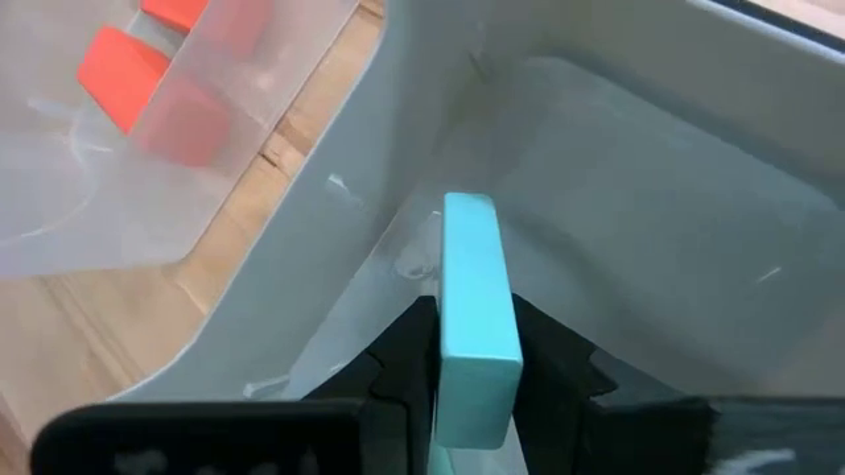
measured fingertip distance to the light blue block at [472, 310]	0.024 meters
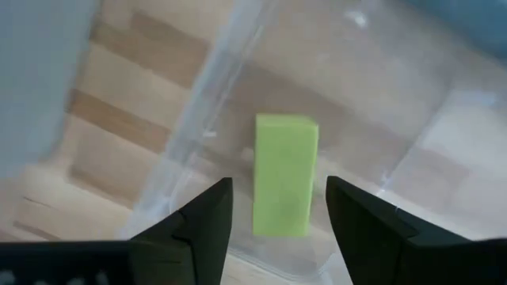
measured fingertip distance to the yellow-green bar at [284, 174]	0.019 meters
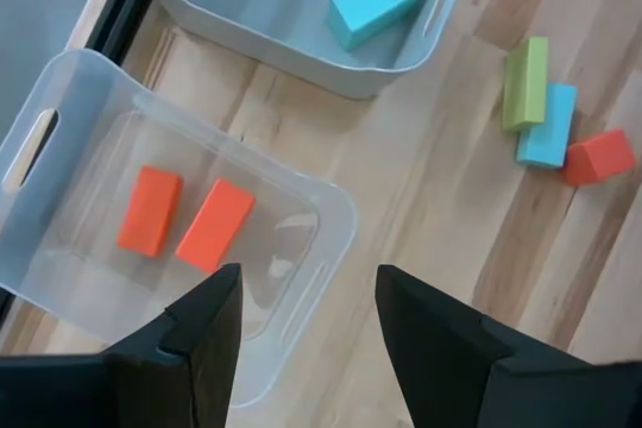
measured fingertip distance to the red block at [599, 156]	0.276 meters
